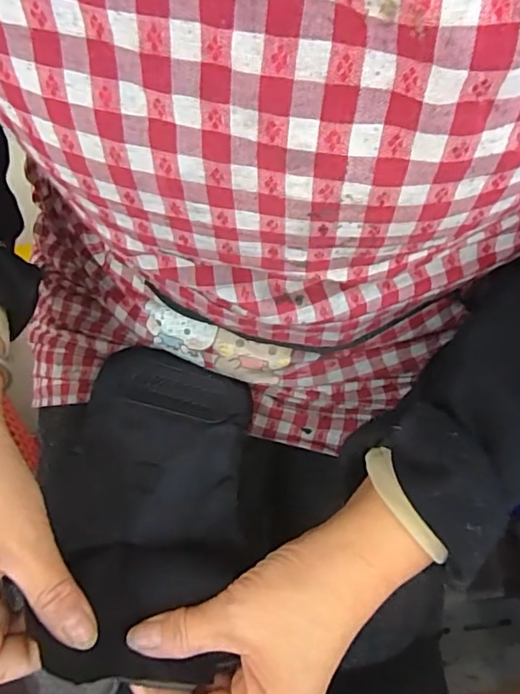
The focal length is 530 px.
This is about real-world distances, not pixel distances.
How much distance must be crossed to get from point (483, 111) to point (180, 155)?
3.53 inches

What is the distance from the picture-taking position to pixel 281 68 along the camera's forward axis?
0.494 feet

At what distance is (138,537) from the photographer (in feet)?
1.059

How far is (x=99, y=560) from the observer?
1.008ft

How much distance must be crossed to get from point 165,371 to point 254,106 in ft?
0.747

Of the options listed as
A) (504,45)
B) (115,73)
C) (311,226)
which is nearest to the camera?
(504,45)

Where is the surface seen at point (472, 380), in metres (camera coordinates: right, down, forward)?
(0.097, 0.016, 0.250)

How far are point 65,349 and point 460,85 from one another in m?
0.320

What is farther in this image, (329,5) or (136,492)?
(136,492)

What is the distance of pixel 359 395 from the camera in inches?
14.57

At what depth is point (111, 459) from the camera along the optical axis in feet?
1.098

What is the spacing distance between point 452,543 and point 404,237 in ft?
0.455

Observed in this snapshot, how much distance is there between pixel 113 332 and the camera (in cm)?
37.0

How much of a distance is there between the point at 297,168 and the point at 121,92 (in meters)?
0.059

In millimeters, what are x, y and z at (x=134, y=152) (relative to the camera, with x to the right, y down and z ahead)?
(-42, -65, 178)

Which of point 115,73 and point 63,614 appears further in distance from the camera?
point 63,614

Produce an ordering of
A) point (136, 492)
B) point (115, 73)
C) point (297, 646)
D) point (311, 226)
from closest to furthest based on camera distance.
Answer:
point (115, 73)
point (311, 226)
point (297, 646)
point (136, 492)

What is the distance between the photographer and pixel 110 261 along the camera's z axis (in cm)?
33.3

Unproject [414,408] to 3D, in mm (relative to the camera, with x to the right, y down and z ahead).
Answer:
(71, 29, 249)

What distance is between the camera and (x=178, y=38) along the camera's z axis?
15.0cm

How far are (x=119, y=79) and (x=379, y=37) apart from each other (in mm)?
77

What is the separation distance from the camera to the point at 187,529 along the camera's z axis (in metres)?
0.335

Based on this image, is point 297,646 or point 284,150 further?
point 297,646
